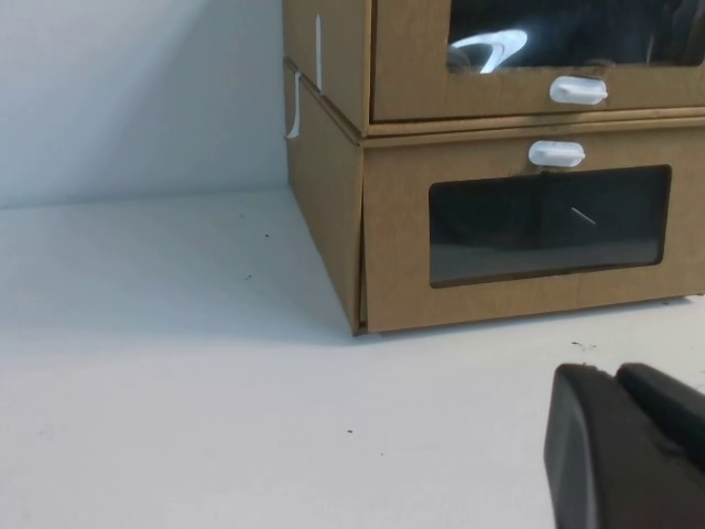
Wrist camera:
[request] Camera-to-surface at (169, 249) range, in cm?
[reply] 64.1 cm
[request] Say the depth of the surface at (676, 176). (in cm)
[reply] 47.9 cm
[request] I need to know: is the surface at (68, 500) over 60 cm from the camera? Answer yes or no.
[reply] no
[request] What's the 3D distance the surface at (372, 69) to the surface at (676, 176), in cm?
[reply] 23.6 cm
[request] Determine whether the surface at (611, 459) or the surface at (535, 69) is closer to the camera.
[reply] the surface at (611, 459)
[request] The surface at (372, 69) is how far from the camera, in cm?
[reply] 40.4 cm
